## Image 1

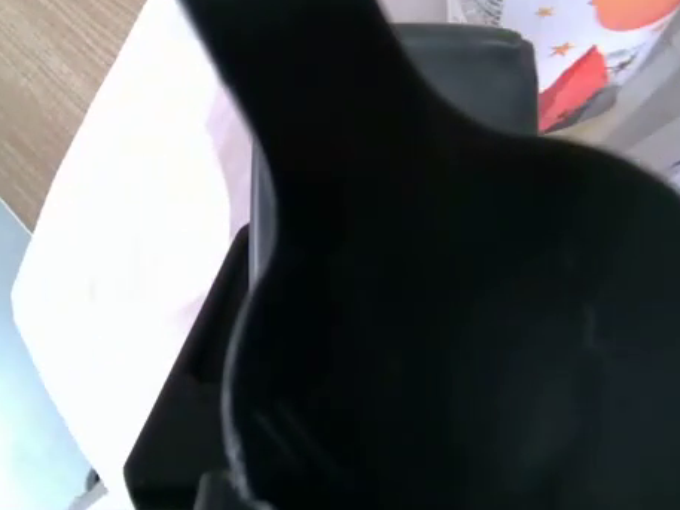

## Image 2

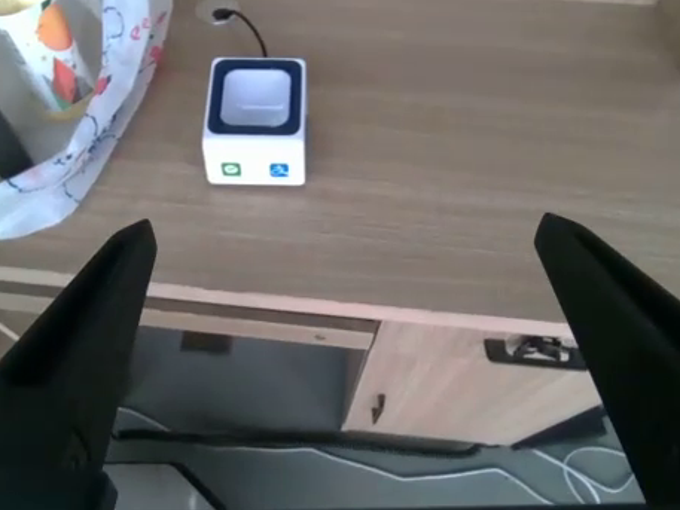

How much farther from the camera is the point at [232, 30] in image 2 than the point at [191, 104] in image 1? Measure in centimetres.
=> 46.9cm
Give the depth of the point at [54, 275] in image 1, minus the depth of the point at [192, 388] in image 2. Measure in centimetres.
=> -93.6cm
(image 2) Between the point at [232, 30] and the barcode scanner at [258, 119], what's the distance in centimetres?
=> 23.4cm
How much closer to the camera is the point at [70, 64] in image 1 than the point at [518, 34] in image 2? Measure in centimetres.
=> 34.6cm
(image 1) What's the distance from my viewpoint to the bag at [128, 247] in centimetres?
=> 14.0cm
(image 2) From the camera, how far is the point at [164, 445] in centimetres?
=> 100.5cm
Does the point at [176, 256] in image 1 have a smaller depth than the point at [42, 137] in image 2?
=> yes
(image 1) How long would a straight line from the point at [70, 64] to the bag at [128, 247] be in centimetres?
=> 22.0cm
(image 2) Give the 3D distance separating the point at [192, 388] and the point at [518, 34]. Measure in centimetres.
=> 91.7cm
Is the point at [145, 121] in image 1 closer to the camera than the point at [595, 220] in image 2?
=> yes
